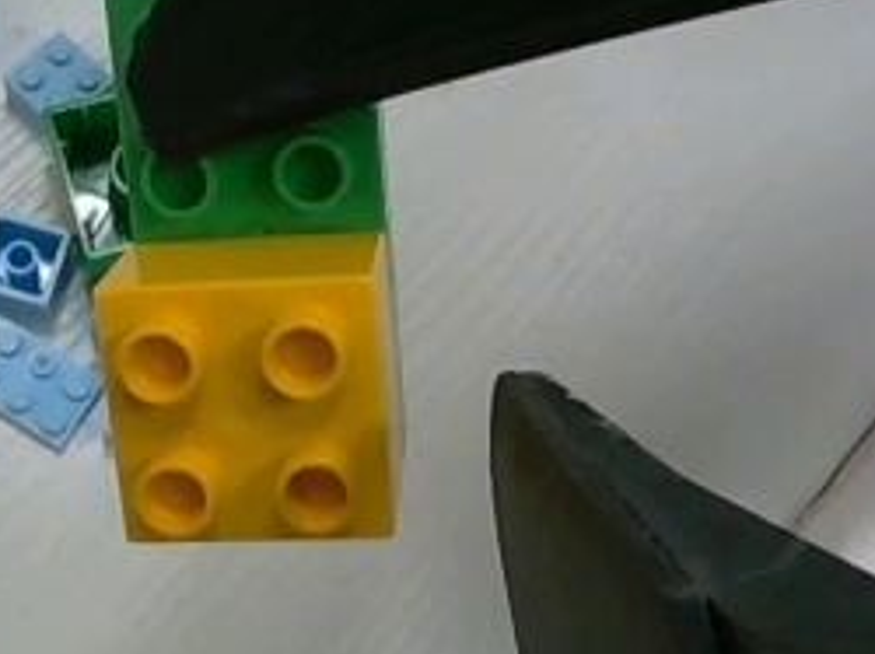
Q1. Measured from the camera's view, what's the offset of the yellow brick seen at x=246, y=347 from the green brick seen at x=309, y=180 in left/right, up/down and forward/back? Use centimeters. Use signs: + is right and up and forward.
A1. (-0.7, -1.9, -1.4)

Q2. is the yellow brick seen at x=246, y=347 more than 7 centimeters across
A2. No

